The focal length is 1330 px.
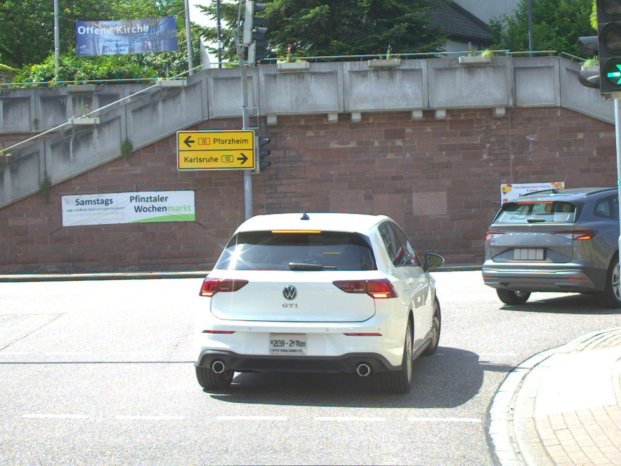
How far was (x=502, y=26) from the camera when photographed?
47.2m

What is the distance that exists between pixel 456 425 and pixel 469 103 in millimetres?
25528

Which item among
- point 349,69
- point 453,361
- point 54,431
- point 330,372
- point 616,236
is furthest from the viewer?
point 349,69

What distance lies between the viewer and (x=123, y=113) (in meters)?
34.9

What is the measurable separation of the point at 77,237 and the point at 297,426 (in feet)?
86.8

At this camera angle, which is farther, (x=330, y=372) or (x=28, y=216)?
(x=28, y=216)

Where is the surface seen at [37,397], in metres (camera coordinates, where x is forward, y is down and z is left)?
(10.76, 1.32, 2.21)

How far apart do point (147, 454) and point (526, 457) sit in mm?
2373

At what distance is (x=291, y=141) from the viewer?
3512cm

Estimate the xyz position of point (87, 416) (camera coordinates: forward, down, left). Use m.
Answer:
(9.76, 1.34, 1.64)

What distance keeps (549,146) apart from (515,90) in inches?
72.3

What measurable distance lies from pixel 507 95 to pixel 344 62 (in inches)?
169

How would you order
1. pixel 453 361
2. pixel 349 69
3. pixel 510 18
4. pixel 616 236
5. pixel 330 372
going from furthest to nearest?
pixel 510 18
pixel 349 69
pixel 616 236
pixel 453 361
pixel 330 372

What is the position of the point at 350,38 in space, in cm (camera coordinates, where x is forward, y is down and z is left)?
(4117, -597, -124)

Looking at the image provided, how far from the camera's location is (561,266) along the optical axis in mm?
17266

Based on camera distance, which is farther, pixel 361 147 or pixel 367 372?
pixel 361 147

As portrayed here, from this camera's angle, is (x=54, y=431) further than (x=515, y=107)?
No

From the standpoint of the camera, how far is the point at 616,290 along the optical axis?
57.4 feet

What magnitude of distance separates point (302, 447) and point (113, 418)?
6.29 ft

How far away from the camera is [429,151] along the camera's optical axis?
115ft

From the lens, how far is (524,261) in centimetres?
1777

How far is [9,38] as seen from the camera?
57.6m

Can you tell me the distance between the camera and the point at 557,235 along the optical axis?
17403 mm
